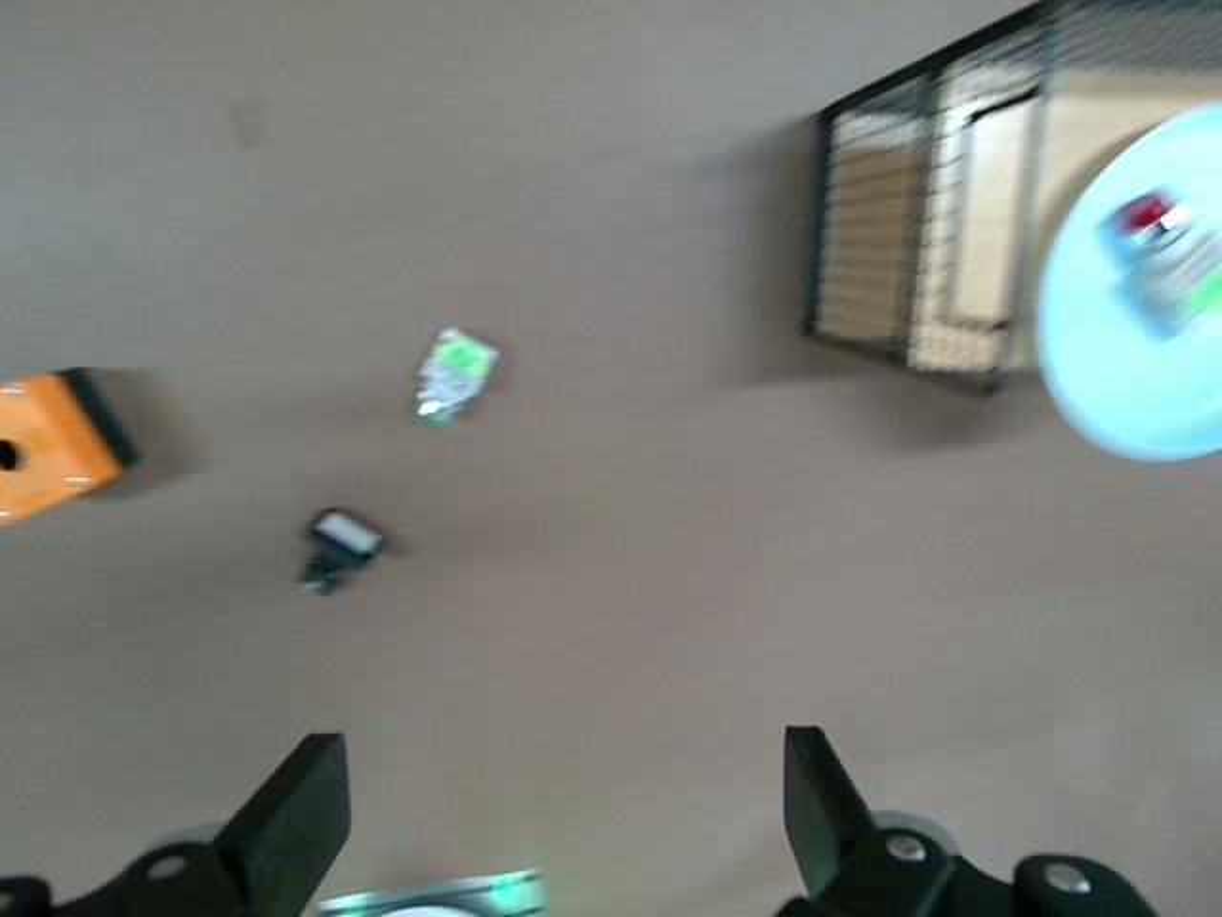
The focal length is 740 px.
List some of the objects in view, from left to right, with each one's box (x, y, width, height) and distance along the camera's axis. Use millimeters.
1. orange box: [0, 369, 137, 156], 468 mm
2. small black plastic object: [298, 508, 88, 88], 539 mm
3. black wire crate: [804, 0, 418, 395], 379 mm
4. light blue plate: [1037, 103, 185, 357], 416 mm
5. clear plastic bottle: [1115, 191, 107, 141], 379 mm

